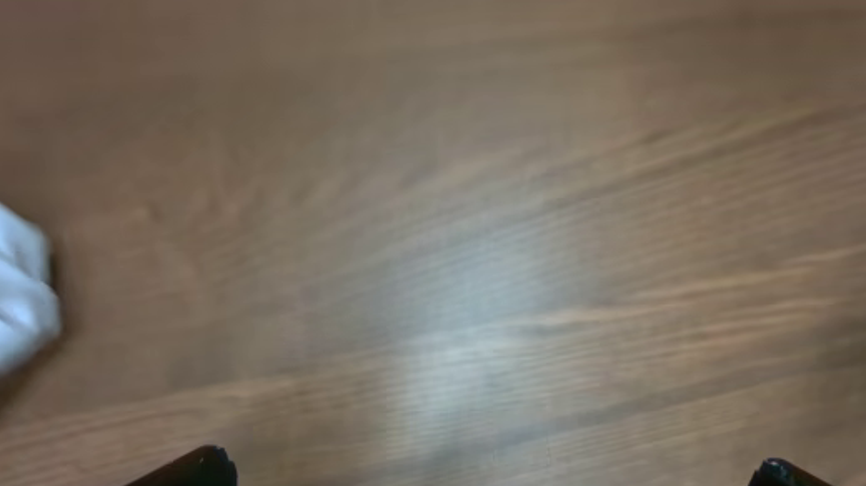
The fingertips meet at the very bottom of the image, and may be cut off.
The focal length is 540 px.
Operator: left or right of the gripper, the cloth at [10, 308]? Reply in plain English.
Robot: The cloth at [10, 308] lies to the gripper's left.
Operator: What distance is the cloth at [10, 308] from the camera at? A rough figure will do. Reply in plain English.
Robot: In camera coordinates, the cloth at [10, 308] has a depth of 261 mm.
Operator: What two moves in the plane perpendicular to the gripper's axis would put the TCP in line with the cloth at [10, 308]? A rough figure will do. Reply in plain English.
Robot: The alignment correction needed for the cloth at [10, 308] in the end effector's frame is 235 mm left and 53 mm down.
